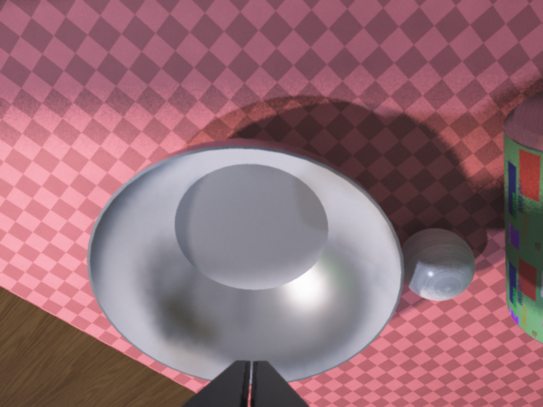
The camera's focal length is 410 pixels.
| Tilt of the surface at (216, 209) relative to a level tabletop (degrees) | 0 |
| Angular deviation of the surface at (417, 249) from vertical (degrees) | 13 |
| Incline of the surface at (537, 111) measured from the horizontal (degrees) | 90 |
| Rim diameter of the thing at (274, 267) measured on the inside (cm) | 14.7 |
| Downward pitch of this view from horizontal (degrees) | 58 |
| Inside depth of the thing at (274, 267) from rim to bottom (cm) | 4.7 |
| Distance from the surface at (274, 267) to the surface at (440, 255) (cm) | 9.4 |
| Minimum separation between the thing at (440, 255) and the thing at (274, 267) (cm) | 1.7 |
